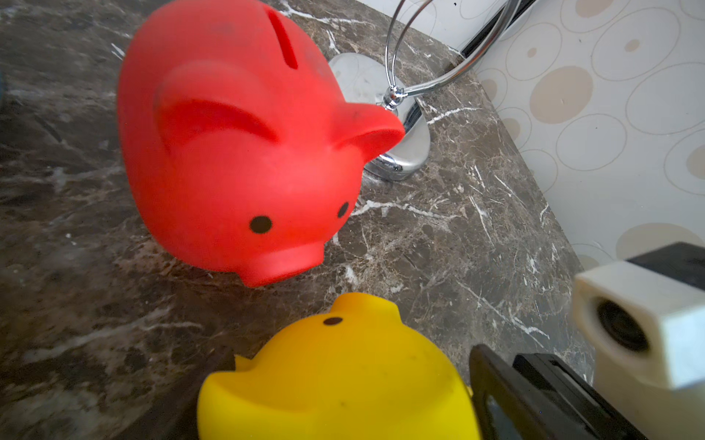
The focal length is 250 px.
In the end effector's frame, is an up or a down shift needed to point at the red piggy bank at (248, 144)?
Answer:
up
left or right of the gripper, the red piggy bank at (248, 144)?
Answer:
left
